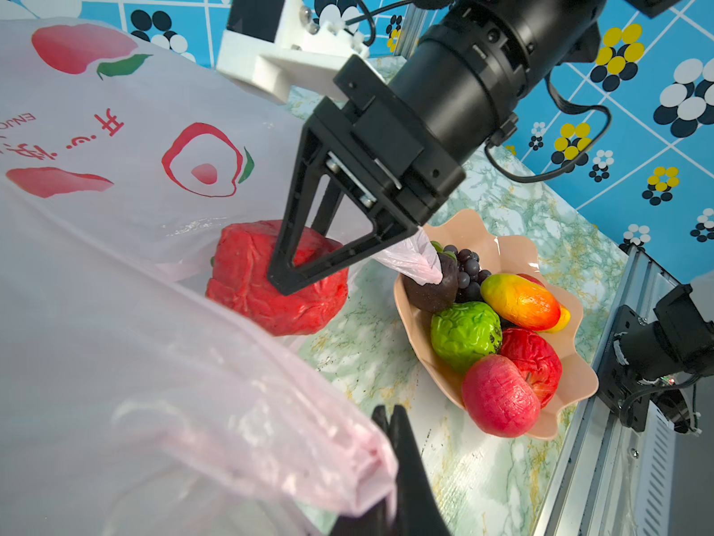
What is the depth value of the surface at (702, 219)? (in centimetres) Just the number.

50.3

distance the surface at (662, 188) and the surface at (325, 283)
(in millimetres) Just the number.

732

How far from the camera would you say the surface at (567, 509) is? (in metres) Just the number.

0.299

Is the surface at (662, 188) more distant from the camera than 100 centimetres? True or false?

false

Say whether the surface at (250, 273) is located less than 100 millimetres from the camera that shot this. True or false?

false

